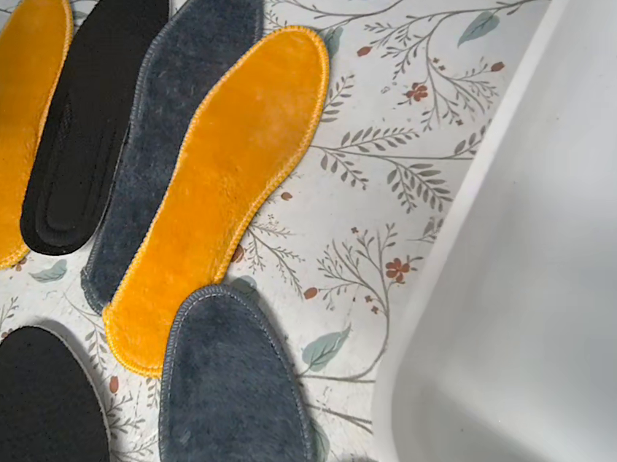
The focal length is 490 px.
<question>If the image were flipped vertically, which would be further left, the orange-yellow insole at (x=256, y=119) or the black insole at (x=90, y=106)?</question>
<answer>The black insole</answer>
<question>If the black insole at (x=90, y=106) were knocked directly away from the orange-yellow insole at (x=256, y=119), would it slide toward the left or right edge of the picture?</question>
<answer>Left</answer>
